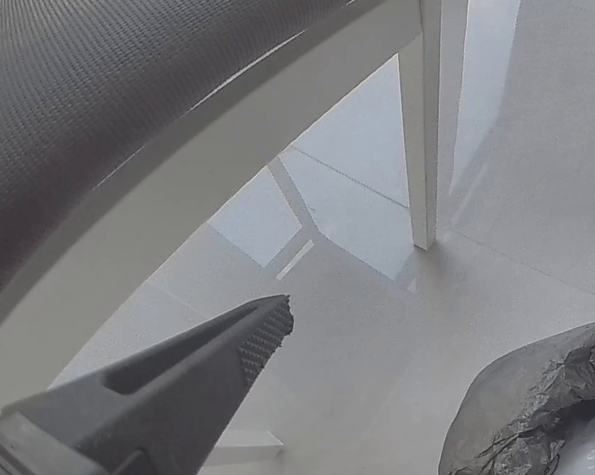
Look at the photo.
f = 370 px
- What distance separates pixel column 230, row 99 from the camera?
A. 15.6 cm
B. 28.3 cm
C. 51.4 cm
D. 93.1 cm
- A
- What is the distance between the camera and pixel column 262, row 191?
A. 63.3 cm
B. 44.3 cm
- A
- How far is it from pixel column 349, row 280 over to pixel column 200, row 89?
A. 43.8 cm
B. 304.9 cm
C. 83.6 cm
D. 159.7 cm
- A
